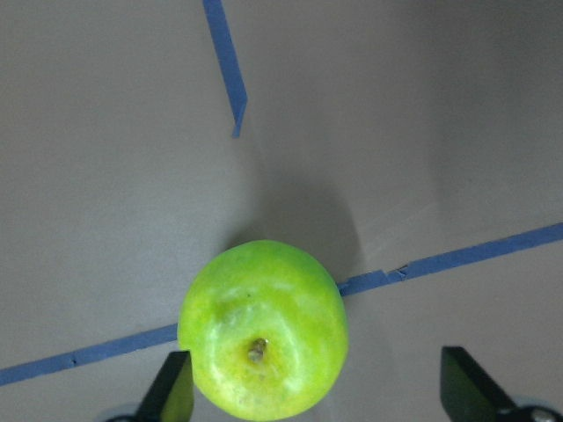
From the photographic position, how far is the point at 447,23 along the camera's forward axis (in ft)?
0.706

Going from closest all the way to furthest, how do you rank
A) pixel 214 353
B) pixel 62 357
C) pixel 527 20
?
pixel 214 353, pixel 527 20, pixel 62 357

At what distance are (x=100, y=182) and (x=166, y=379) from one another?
140 mm

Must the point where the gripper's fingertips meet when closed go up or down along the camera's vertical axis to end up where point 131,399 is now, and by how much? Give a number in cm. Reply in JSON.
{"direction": "down", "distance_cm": 5.6}

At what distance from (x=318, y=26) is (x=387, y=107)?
0.185 ft

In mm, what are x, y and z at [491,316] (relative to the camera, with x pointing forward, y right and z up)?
(238, 121, -61)

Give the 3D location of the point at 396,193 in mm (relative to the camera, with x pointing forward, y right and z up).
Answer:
(228, 63, 10)

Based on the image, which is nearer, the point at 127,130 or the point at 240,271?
the point at 240,271

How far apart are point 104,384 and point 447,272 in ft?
0.700

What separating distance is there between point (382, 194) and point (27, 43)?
20.8 cm

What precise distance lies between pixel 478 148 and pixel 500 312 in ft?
0.318

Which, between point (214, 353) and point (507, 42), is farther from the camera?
point (507, 42)

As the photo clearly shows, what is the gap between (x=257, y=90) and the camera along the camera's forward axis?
220 mm

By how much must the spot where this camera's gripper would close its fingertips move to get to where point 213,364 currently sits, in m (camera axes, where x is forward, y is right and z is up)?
(0.013, -0.041, -0.007)

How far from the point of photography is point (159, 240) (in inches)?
9.15

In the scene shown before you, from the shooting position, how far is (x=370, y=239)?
232 mm

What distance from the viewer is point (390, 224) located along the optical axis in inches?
9.08

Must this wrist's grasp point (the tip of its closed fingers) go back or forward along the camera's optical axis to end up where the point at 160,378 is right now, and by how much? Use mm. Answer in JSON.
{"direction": "back", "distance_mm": 36}

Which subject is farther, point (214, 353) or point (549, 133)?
point (549, 133)

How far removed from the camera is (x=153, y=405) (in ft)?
0.365

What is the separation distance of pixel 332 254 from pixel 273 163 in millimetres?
62

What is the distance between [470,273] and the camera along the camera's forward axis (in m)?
0.235

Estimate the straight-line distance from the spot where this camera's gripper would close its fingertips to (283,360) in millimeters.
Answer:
19

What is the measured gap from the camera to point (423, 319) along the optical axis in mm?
239

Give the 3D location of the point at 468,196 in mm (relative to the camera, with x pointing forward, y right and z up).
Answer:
(228, 103, 8)

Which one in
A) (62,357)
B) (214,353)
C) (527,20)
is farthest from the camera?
(62,357)

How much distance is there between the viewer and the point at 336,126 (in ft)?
0.732
